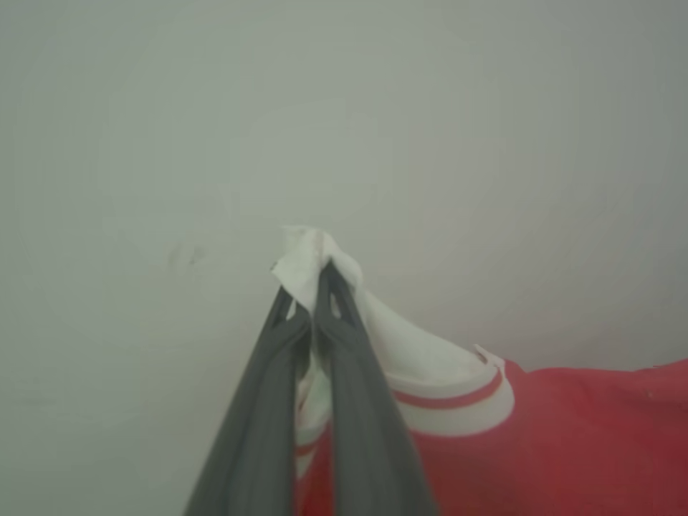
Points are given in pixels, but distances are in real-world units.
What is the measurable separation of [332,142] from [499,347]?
20.2 cm

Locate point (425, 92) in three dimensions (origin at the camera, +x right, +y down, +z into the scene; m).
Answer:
(0.054, -0.111, 0.233)

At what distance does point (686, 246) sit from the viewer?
0.289 meters

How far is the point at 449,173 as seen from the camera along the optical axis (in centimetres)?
23.3

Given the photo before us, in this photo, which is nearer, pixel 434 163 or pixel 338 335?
pixel 338 335

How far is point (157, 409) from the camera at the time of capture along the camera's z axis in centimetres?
24.9

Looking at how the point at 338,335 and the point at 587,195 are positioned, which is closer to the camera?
the point at 338,335

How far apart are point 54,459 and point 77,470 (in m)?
0.020

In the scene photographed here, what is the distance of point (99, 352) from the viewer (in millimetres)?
227

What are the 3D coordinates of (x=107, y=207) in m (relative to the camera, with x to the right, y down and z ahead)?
(-0.141, -0.030, 0.201)

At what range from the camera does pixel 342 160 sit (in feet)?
0.713

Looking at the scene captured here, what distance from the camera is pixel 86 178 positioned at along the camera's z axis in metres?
0.195

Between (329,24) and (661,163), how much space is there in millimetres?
269

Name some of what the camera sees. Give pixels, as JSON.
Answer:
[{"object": "garment", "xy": [626, 423]}]

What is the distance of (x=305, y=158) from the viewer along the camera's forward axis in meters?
0.213

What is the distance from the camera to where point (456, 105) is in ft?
0.773

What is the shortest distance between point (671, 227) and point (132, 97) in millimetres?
409

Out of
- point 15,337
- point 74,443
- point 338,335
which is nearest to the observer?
point 338,335
